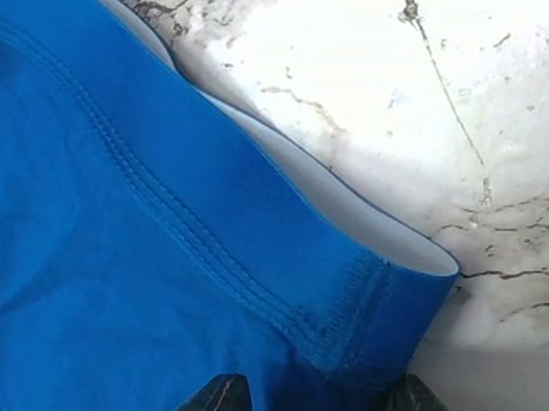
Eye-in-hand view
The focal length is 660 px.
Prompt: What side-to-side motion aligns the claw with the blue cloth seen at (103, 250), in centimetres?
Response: Probably 6.4 centimetres to the left.

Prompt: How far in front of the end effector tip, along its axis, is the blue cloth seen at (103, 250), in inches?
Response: It's 2.1 inches.

